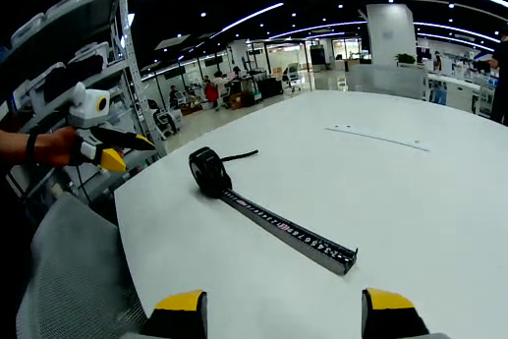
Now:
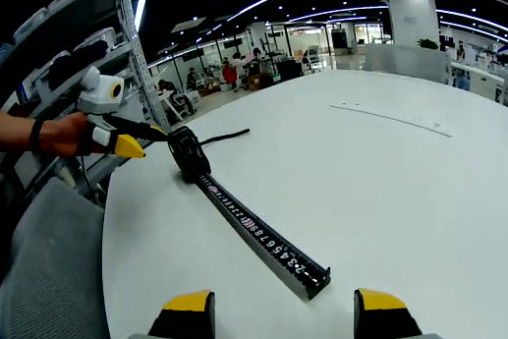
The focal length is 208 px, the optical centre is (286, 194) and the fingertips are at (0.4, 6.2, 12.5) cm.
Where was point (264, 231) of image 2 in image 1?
[299, 231]
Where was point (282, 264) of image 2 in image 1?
[321, 252]
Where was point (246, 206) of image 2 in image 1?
[277, 215]
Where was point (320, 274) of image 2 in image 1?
[350, 255]
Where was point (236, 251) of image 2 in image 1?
[273, 251]
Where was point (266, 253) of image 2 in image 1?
[305, 246]
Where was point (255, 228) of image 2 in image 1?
[291, 230]
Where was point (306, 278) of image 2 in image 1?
[340, 259]
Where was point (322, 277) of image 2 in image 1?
[352, 257]
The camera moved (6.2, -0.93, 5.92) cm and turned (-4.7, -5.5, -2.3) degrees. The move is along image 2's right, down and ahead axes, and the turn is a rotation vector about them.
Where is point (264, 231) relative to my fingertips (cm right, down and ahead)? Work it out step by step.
Match in image 1: (299, 231)
Lens distortion: small
Without the rotation = (299, 231) rotated by (4.7, 5.5, 2.3) degrees = (318, 215)
Shift in x = 318 - 264 = 54 px
Pixels from centre = 318 - 286 = 32 px
Depth = (focal length * move right - pixels from centre * move ahead) / shift = (208 * 6.2 - 32 * 5.92) / 54 = (1289.6 - 189.44) / 54 = 1100.16 / 54 = 20.4 cm
Right of the camera = (x - centre x) * depth / focal length = (264 - 286) * 20.4 / 208 = -2.2 cm
Down from the camera = (y - centre y) * depth / focal length = (231 - 194) * 20.4 / 208 = 3.6 cm
From the fingertips = (right, down, depth) - fingertips = (-2.2, 3.6, 20.4) - (0.4, 6.2, 12.5) = (-2.6, -2.6, 7.9) cm
Between the fingers? no
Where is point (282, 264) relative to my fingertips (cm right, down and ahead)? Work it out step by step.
Match in image 1: (321, 252)
Lens distortion: small
Without the rotation = (321, 252) rotated by (4.7, 5.5, 2.3) degrees = (339, 237)
Shift in x = 339 - 282 = 57 px
Pixels from centre = 339 - 286 = 53 px
Depth = (focal length * move right - pixels from centre * move ahead) / shift = (208 * 6.2 - 53 * 5.92) / 57 = (1289.6 - 313.76) / 57 = 975.84 / 57 = 17.1 cm
Right of the camera ≈ -0.4 cm
Down from the camera ≈ 6.0 cm
From the fingertips = (right, down, depth) - fingertips = (-0.4, 6.0, 17.1) - (0.4, 6.2, 12.5) = (-0.8, -0.2, 4.6) cm
Between the fingers? no
